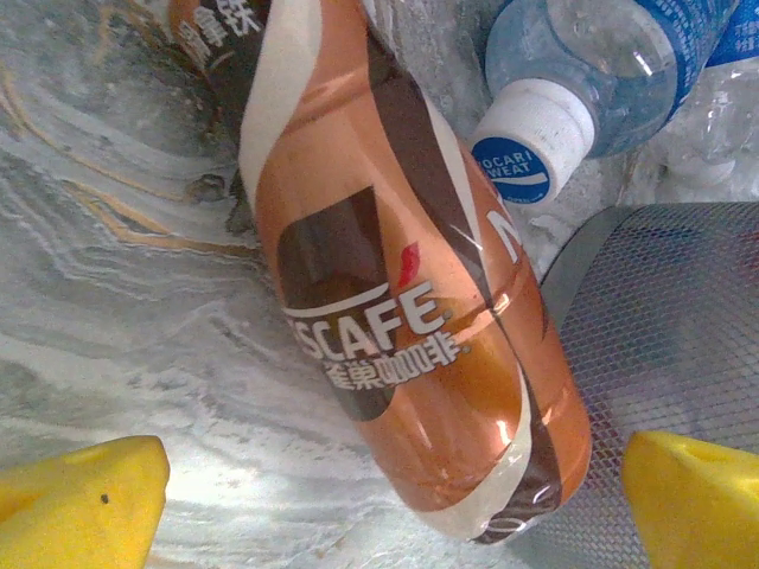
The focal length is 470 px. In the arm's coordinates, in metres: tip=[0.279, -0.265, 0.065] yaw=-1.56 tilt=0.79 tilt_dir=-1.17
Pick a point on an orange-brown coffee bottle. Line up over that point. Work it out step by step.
Orange-brown coffee bottle: pixel (407, 287)
Going straight down, the gripper lands at: (346, 434)
Gap right in the image ≈ 0.002 m
Gap up in the image ≈ 0.036 m
Image right, in the arm's axes = (cos(yaw), sin(yaw)) = (cos(-1.56), sin(-1.56)) = (0.011, -1.000)
Image up, in the arm's axes = (-sin(yaw), cos(yaw)) = (1.000, 0.011)
Move = gap right × image right + gap up × image up = 0.002 × (0.011, -1.000) + 0.036 × (1.000, 0.011) = (0.036, -0.002) m
New position = tip + move = (0.279, -0.265) + (0.036, -0.002) = (0.315, -0.267) m
Distance to move = √(0.036² + (-0.002)²) = 0.036 m
Already lined up (within 0.02 m)? 0.036 ≥ 0.02, so no
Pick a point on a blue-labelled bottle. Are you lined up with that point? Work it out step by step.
Blue-labelled bottle: pixel (586, 76)
Going straight down, the gripper lands at: (346, 434)
Gap right in the image ≈ 0.081 m
Gap up in the image ≈ 0.087 m
Image right, in the arm's axes = (cos(yaw), sin(yaw)) = (cos(-1.56), sin(-1.56)) = (0.011, -1.000)
Image up, in the arm's axes = (-sin(yaw), cos(yaw)) = (1.000, 0.011)
Move = gap right × image right + gap up × image up = 0.081 × (0.011, -1.000) + 0.087 × (1.000, 0.011) = (0.088, -0.080) m
New position = tip + move = (0.279, -0.265) + (0.088, -0.080) = (0.367, -0.345) m
Distance to move = √(0.088² + (-0.080)²) = 0.119 m
Lined up (within 0.02 m)? 0.119 ≥ 0.02, so no
